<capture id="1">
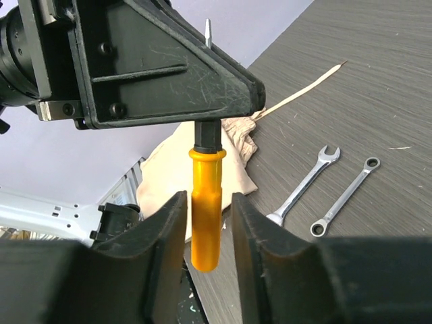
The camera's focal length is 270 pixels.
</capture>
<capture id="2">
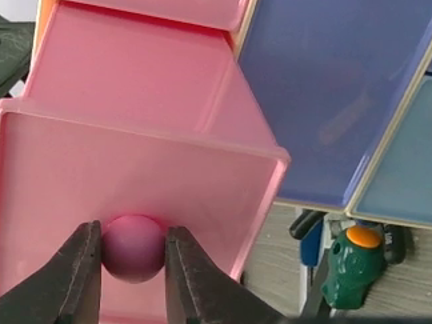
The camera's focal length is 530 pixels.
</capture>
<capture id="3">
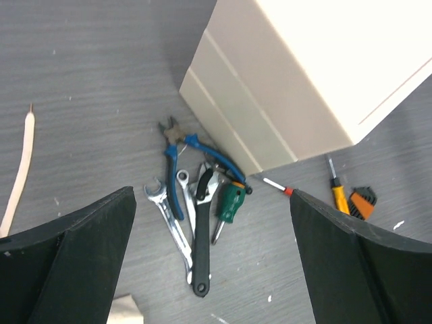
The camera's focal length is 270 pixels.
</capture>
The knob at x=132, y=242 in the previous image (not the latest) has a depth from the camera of 13.6cm.
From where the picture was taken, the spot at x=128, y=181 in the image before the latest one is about 13.6cm away.
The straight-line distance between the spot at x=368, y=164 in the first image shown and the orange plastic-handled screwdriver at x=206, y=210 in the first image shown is 32.5cm.
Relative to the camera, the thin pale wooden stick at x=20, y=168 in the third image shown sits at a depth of 33.9cm.
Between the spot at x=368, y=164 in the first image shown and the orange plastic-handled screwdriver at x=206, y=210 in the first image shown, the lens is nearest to the orange plastic-handled screwdriver at x=206, y=210 in the first image shown.
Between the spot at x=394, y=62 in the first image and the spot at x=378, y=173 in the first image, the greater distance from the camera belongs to the spot at x=394, y=62 in the first image.
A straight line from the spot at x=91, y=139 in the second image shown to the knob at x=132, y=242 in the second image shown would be 2.9cm long.
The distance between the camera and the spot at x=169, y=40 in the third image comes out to 43.4cm.
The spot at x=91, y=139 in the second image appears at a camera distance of 12.8cm.
